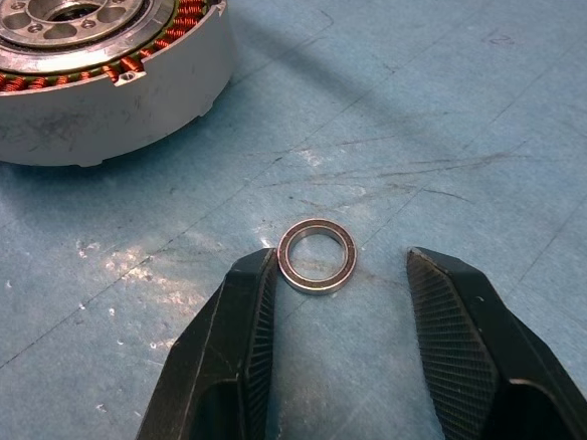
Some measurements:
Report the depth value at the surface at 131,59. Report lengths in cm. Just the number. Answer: 10.9
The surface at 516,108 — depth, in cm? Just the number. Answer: 13.8
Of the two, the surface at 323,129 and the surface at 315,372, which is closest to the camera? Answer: surface at 315,372
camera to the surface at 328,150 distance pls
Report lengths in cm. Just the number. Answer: 12.8
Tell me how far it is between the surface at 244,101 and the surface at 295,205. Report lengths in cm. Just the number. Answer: 4.7
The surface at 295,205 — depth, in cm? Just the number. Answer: 11.7
